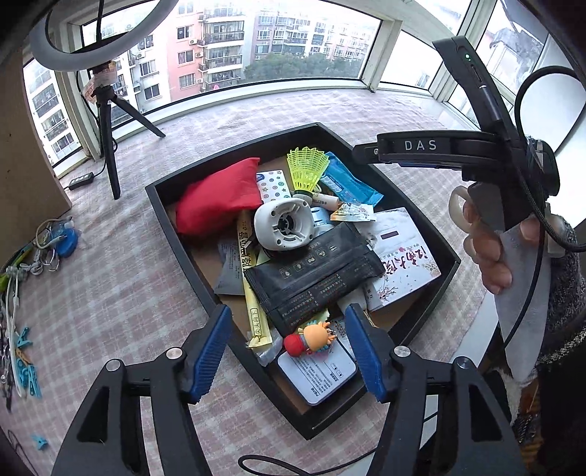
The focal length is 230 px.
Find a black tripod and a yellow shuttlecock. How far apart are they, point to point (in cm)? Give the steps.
Black tripod: pixel (110, 147), depth ≈ 24.1 cm
Yellow shuttlecock: pixel (306, 170), depth ≈ 29.0 cm
Offset across the image ≈ 30.8 cm
Depth offset = 29.0 - 24.1 = 4.9 cm
Distance = √(offset across the image² + depth offset²) = √(30.8² + 4.9²) = 31.2 cm
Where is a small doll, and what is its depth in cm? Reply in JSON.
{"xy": [311, 339], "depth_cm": 20.0}
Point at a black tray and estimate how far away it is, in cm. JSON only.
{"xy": [173, 236], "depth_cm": 22.3}
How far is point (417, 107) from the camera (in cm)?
69.9
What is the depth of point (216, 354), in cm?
9.0
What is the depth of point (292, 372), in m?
0.198
